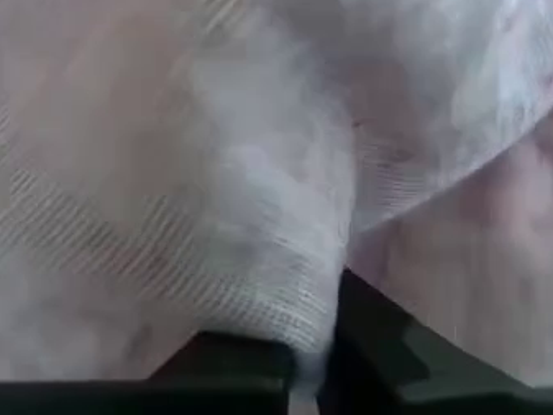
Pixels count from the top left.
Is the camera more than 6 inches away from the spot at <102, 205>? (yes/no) No
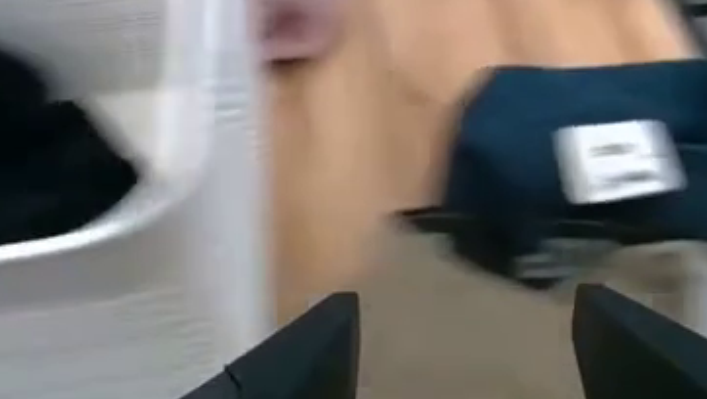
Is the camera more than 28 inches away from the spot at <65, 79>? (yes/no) No
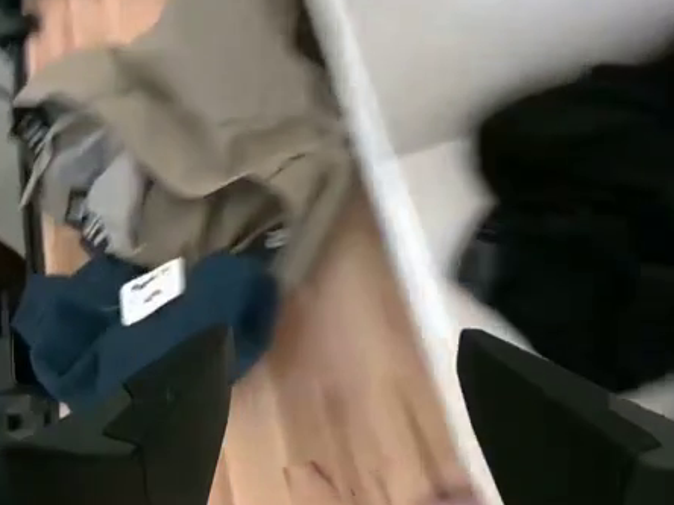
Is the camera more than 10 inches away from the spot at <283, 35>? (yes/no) Yes
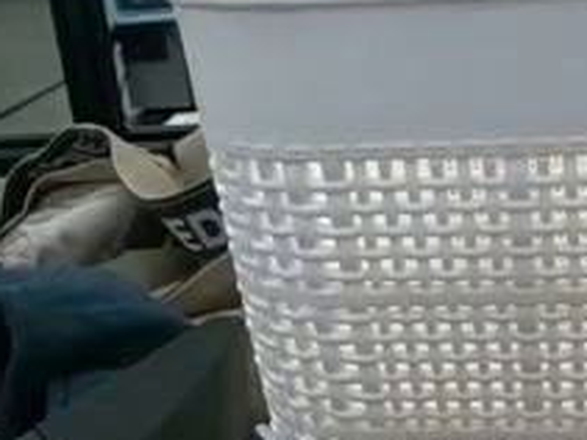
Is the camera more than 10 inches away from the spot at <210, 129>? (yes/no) No
